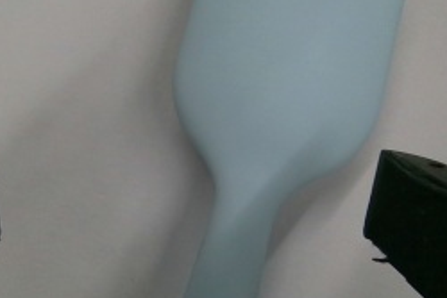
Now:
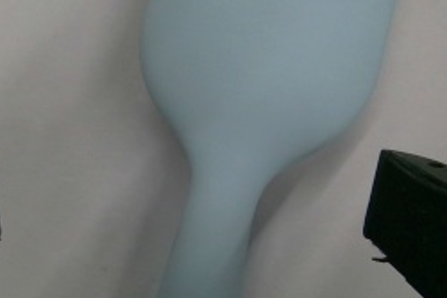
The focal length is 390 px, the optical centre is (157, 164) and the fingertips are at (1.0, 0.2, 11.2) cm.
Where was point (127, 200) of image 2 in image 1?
[154, 216]
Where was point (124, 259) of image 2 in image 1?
[148, 270]
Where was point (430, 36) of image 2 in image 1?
[428, 79]
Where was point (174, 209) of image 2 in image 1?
[196, 226]
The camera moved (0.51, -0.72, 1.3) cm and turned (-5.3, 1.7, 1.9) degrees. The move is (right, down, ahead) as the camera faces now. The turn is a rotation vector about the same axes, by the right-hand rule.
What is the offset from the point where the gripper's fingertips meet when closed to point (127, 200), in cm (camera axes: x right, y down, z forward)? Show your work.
Same point in image 1: (154, 216)
Lens distortion: small
Corrected for the turn = (154, 216) rotated by (5.3, -1.7, -1.9) degrees = (144, 180)
Disparity in y = 180 − 200 = -20 px
Pixels from centre = 180 − 164 = 16 px
Depth = (focal length × move down − pixels from centre × move ahead) ÷ disparity = (390 × (-0.72) − 16 × 1.3) ÷ (-20) = (-280.8 − 20.8) ÷ (-20) = -301.6 ÷ (-20) = 15.1 cm
Right of the camera = (x − centre x) × depth ÷ focal length = (127 − 157) × 15.1 ÷ 390 = -1.2 cm
Down from the camera = (y − centre y) × depth ÷ focal length = (200 − 164) × 15.1 ÷ 390 = 1.4 cm
Offset = (right, down, depth) − fingertips = (-1.2, 1.4, 15.1) − (1.0, 0.2, 11.2) = (-2.2, 1.2, 3.9) cm
Between the fingers? no
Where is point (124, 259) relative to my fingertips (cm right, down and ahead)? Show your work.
Same point in image 1: (148, 270)
Lens distortion: small
Corrected for the turn = (148, 270) rotated by (5.3, -1.7, -1.9) degrees = (140, 233)
Disparity in y = 233 − 259 = -26 px
Pixels from centre = 233 − 164 = 69 px
Depth = (focal length × move down − pixels from centre × move ahead) ÷ disparity = (390 × (-0.72) − 69 × 1.3) ÷ (-26) = (-280.8 − 89.7) ÷ (-26) = -370.5 ÷ (-26) = 14.2 cm
Right of the camera = (x − centre x) × depth ÷ focal length = (124 − 157) × 14.2 ÷ 390 = -1.2 cm
Down from the camera = (y − centre y) × depth ÷ focal length = (259 − 164) × 14.2 ÷ 390 = 3.5 cm
Offset = (right, down, depth) − fingertips = (-1.2, 3.5, 14.2) − (1.0, 0.2, 11.2) = (-2.2, 3.3, 3.0) cm
Between the fingers? no
